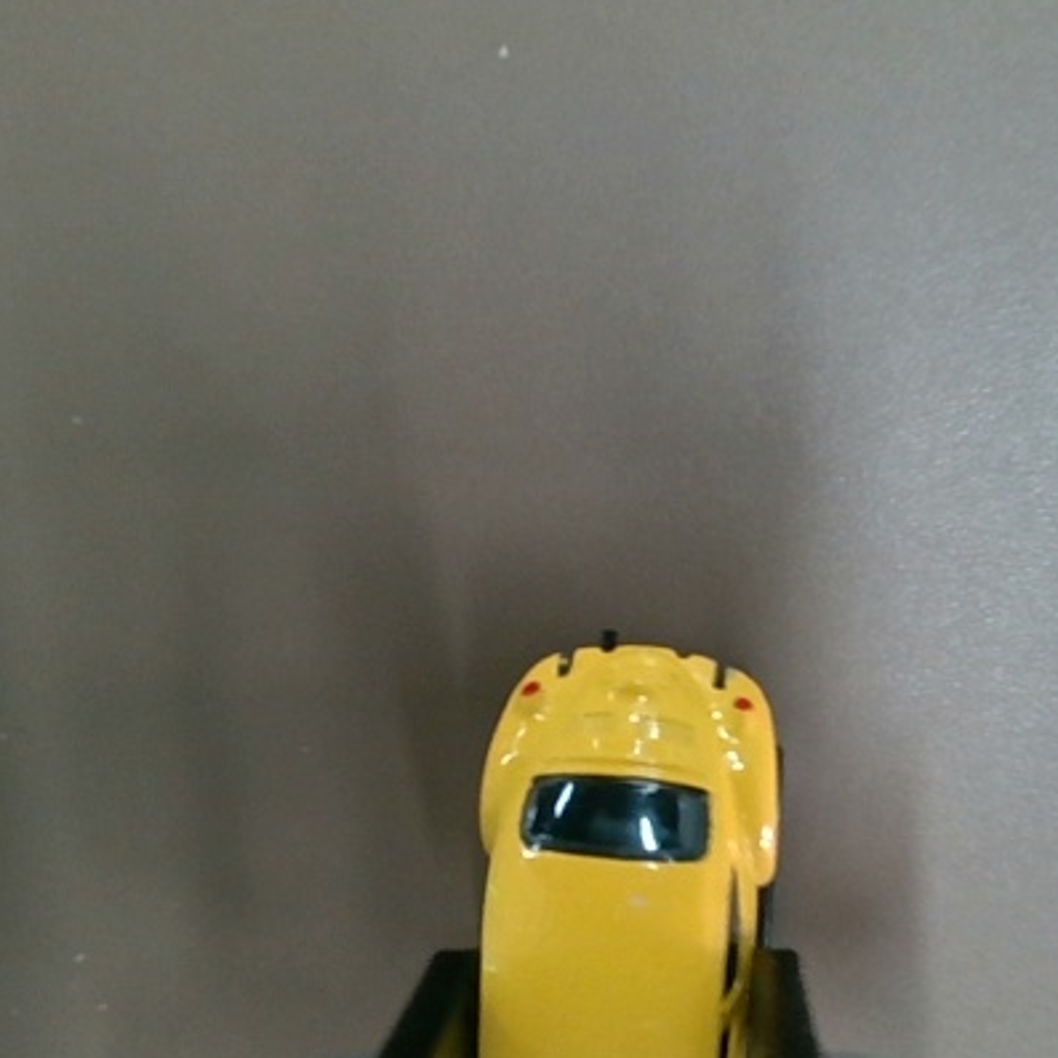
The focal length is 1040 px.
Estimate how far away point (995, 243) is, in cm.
16.1
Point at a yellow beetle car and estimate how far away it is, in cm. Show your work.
Location: (630, 790)
Opposite edges: (484, 937), (756, 947)
Apparent span = √((756 - 484)² + (947 - 937)²) = 272 px
Real span ≈ 3.9 cm
Distance = focal length · real span / apparent span = 1040 · 3.9 / 272 = 14.9 cm
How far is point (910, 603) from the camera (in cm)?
16.8
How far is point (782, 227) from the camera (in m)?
0.163
